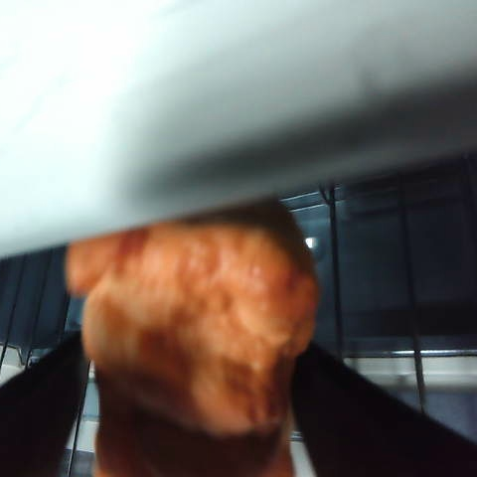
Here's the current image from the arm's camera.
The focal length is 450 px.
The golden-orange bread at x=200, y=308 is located 0.041 meters from the end effector's fingertips.
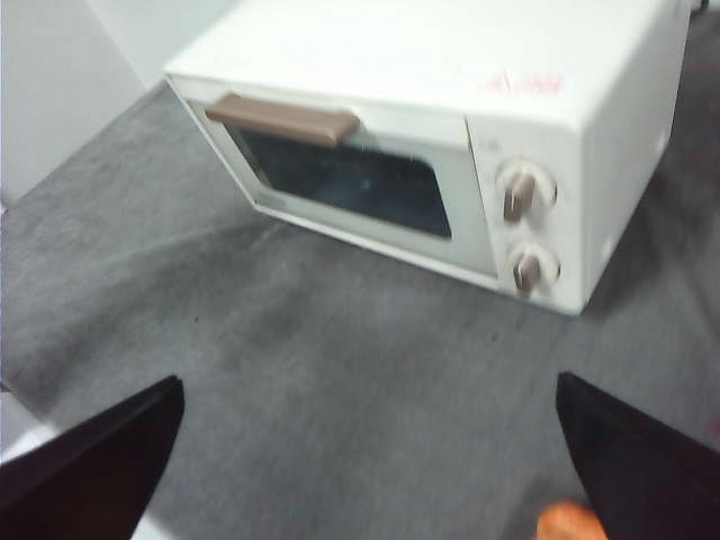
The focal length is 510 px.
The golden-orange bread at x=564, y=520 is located 0.240 meters from the end effector's fingertips.
